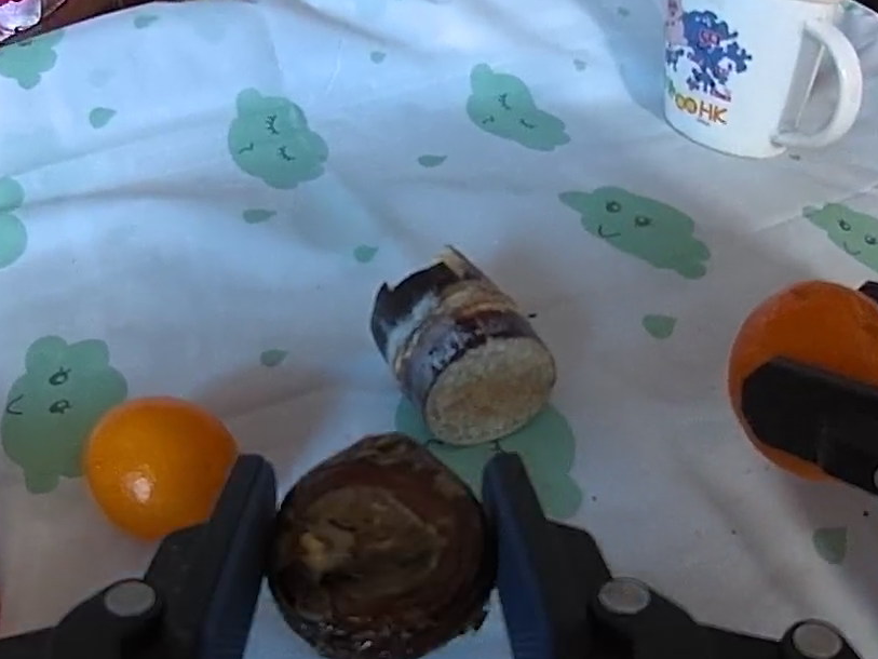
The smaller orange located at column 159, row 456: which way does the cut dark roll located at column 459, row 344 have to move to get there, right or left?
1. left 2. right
1
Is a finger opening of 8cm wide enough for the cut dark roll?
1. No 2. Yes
2
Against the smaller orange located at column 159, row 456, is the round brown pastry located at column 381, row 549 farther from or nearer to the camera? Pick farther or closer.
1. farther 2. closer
2
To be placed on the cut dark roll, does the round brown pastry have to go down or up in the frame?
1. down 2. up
2
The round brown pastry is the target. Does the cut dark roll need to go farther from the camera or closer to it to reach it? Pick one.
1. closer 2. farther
1
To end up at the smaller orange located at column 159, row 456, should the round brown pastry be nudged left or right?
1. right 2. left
2
